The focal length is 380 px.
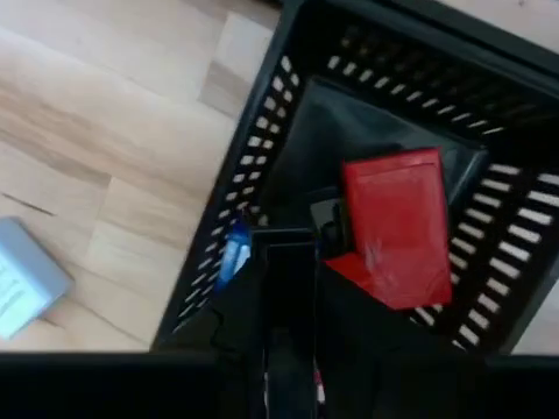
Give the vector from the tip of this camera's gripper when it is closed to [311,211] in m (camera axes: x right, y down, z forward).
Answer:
(0.011, -0.018, 0.054)

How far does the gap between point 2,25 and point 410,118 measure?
18.8 cm

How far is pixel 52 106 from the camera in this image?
0.171 meters

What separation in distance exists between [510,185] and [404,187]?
1.68 inches

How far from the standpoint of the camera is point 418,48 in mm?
118

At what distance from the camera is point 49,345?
195mm

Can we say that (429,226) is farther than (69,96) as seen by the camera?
No

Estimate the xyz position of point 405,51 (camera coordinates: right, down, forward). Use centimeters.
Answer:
(4.0, -5.0, 12.3)

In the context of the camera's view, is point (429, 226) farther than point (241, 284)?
Yes

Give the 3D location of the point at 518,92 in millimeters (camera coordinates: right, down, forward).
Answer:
(73, -36, 122)

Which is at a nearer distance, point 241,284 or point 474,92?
point 241,284

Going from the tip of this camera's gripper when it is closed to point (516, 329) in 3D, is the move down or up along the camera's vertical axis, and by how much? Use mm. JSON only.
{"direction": "down", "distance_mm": 21}

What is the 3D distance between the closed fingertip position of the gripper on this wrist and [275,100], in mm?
62

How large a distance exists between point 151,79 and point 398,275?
0.136 meters

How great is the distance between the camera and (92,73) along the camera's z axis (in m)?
0.168

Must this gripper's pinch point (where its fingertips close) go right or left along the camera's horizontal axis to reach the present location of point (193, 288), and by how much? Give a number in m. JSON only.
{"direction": "left", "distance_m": 0.033}

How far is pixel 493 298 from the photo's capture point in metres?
0.140

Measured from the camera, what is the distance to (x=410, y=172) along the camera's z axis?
0.145 metres

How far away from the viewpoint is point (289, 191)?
0.570ft

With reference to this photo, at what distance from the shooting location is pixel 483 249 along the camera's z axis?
15.2 centimetres

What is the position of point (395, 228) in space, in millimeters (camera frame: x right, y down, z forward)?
(44, 7, 149)

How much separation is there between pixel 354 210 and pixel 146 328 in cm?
12.4

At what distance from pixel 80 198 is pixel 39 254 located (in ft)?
0.111

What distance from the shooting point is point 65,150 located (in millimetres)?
175

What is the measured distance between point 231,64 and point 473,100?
98 mm

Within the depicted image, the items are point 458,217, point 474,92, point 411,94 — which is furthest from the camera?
point 458,217

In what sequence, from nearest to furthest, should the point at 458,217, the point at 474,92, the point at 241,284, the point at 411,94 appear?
the point at 241,284, the point at 474,92, the point at 411,94, the point at 458,217
